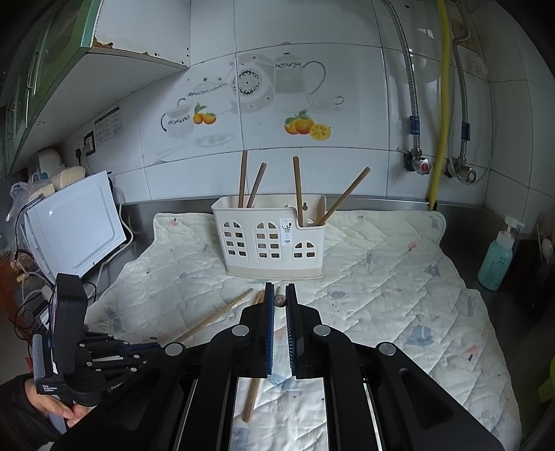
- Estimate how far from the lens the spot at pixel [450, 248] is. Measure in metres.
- The camera is 0.42 metres from the spot at pixel [450, 248].
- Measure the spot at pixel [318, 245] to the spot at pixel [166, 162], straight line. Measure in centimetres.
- 46 centimetres or so.
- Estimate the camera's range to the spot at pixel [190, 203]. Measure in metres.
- It's 0.53 metres away.
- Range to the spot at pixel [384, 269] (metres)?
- About 0.39 metres from the camera.
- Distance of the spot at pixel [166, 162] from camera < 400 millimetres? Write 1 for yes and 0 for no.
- 0
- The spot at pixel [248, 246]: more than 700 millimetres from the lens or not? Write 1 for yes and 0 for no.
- 0
